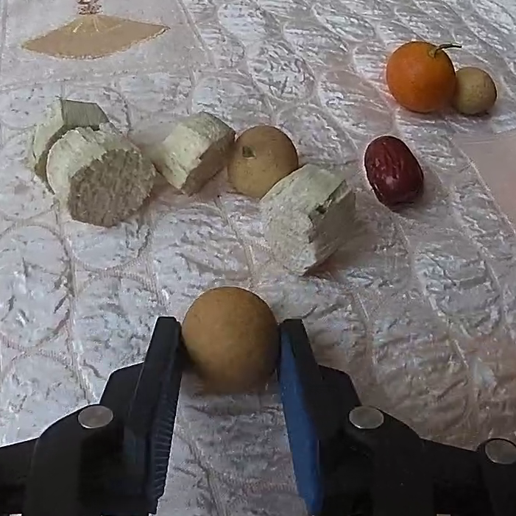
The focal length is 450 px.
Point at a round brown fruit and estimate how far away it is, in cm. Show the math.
Position in the image: (230, 328)
Edge pixels: (224, 287), (237, 392)
Size in the image = sqrt((237 - 224)**2 + (392 - 287)**2) = 106 px
True size ~ 2.8 cm
Distance = focal length * true size / size in the image = 450 * 2.8 / 106 = 11.9 cm
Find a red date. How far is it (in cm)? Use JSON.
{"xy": [394, 172], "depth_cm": 15.1}
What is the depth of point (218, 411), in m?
0.118
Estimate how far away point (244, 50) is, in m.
0.209
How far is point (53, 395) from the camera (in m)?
0.117
